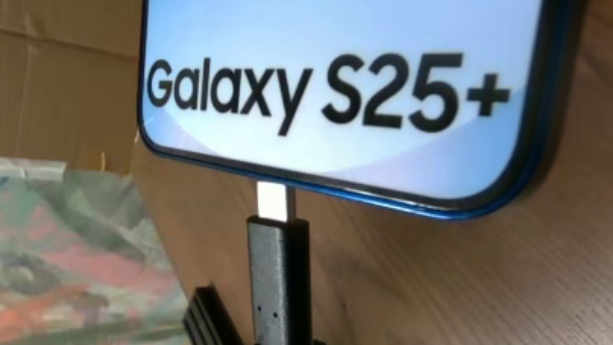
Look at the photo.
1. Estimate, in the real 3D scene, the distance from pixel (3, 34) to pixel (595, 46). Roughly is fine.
70 cm
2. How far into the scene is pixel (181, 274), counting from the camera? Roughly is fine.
65 cm
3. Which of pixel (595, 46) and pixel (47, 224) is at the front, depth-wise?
pixel (595, 46)
